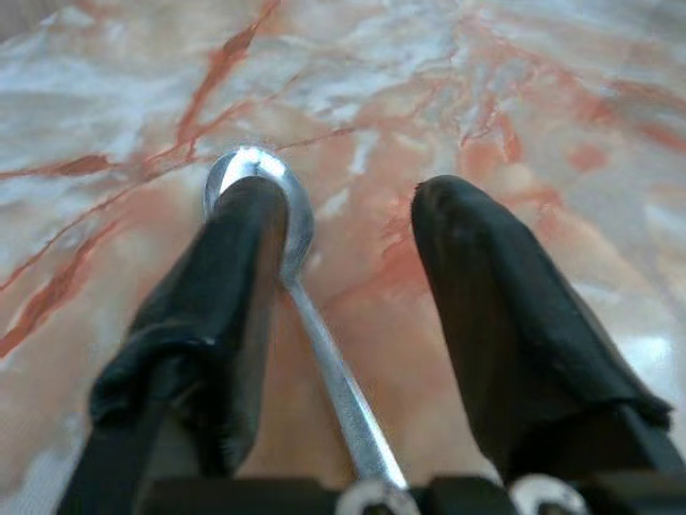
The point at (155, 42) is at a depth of 288 millimeters.
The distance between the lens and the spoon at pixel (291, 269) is 160 millimeters.
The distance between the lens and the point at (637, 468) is 56 millimeters.
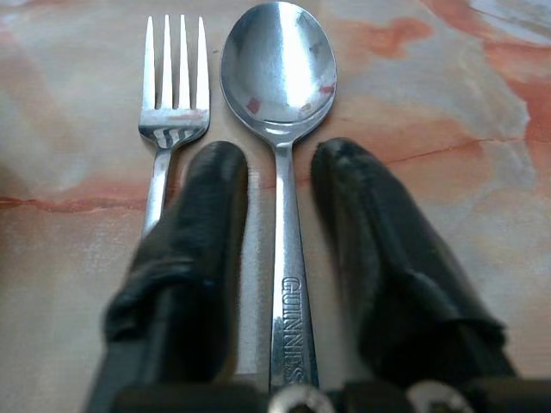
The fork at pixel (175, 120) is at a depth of 115 millimeters.
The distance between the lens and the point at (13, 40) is 145 millimeters.
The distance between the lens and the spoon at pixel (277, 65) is 126 millimeters.
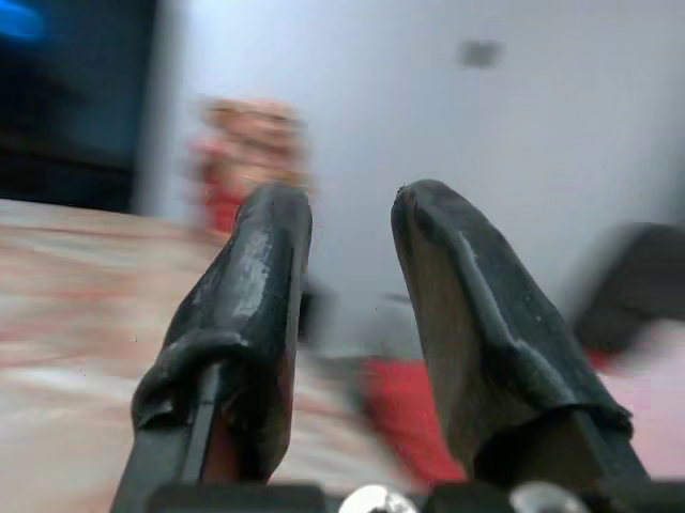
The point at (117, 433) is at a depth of 287 millimeters.
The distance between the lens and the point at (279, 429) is 74 millimeters.
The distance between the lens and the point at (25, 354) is 342 millimeters.
